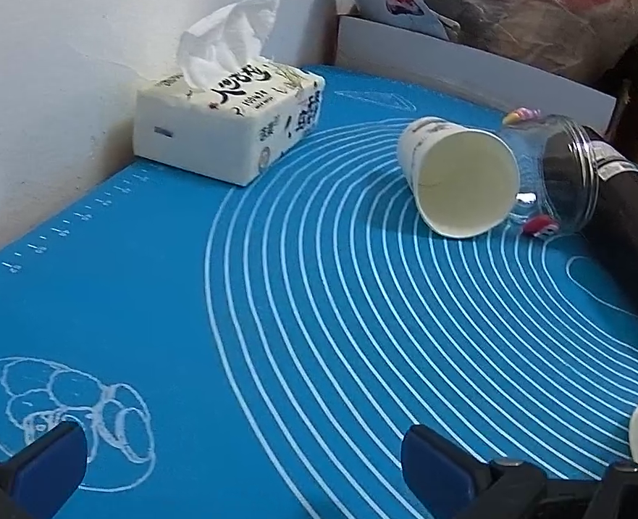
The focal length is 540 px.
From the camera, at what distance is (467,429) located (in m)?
0.206

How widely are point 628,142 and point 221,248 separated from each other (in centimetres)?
65.2

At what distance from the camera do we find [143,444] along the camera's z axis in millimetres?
174

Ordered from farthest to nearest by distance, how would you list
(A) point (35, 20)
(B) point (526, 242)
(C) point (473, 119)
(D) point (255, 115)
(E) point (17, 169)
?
(C) point (473, 119) → (B) point (526, 242) → (D) point (255, 115) → (E) point (17, 169) → (A) point (35, 20)

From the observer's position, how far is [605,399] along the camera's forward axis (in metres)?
0.233

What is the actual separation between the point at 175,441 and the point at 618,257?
0.935ft

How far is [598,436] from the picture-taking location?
212mm

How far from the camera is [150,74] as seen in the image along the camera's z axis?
14.38 inches

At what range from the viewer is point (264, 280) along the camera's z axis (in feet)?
0.868

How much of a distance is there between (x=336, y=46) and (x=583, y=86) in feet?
1.127

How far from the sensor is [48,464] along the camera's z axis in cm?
10.5

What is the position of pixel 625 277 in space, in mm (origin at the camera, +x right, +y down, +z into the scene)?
(196, 7, 305)

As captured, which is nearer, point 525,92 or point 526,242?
point 526,242

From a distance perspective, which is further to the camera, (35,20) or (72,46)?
(72,46)

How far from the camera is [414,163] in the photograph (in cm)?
31.7

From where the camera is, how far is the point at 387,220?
338mm

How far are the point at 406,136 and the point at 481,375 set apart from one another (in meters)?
0.185

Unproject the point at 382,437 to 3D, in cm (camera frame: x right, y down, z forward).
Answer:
(2.5, 6.6, 19.6)

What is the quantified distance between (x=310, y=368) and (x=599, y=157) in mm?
271

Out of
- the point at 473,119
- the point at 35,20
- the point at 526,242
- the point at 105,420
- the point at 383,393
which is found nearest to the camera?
the point at 105,420

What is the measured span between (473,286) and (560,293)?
6.3cm

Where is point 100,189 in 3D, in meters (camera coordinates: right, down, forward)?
(-0.136, -0.046, 0.318)

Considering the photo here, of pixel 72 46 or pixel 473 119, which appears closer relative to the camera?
pixel 72 46
